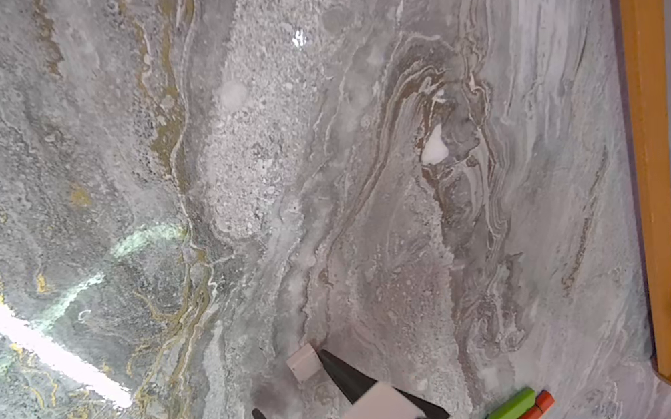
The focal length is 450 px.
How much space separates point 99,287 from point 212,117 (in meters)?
0.086

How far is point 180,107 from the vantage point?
180 mm

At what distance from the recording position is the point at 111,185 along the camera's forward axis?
0.172 meters

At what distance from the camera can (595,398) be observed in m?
0.543

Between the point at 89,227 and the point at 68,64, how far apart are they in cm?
6.0

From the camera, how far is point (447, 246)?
30.6cm

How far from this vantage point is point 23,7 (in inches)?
5.48

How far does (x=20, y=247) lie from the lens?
0.159 meters

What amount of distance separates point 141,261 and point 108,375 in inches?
2.35

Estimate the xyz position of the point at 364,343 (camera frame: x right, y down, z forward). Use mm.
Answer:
(17, 83, 295)

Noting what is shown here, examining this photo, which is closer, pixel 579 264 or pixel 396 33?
pixel 396 33

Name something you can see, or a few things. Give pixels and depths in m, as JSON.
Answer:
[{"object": "cover", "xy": [302, 361], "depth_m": 0.268}]

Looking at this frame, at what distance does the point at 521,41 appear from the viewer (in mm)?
278

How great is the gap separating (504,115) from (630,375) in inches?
17.23

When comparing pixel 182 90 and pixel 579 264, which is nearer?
pixel 182 90

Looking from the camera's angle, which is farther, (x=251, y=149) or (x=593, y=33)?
(x=593, y=33)

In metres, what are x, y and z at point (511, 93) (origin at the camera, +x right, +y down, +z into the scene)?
(0.097, -0.061, 0.288)

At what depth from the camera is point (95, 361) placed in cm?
19.2
